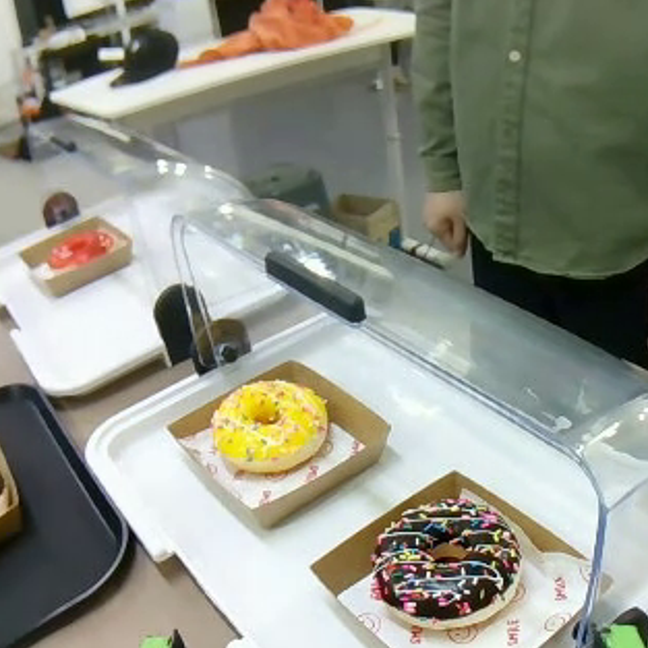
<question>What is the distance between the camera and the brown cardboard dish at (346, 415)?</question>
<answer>It's roughly 23.8 inches from the lens.</answer>
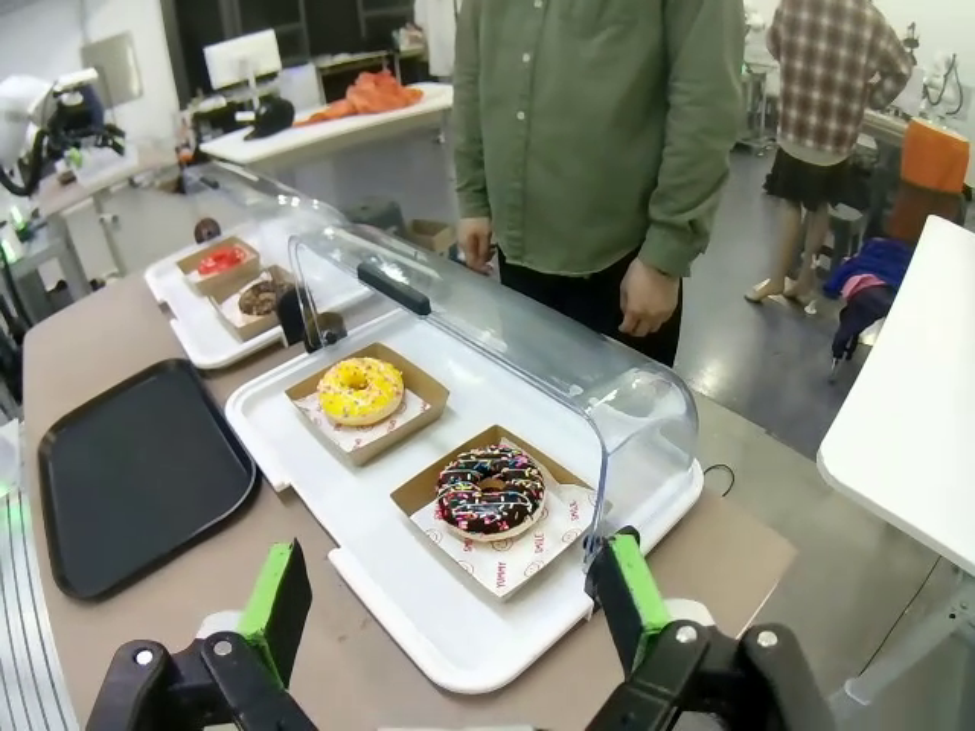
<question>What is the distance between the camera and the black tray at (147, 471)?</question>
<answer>It's roughly 21.4 inches from the lens.</answer>
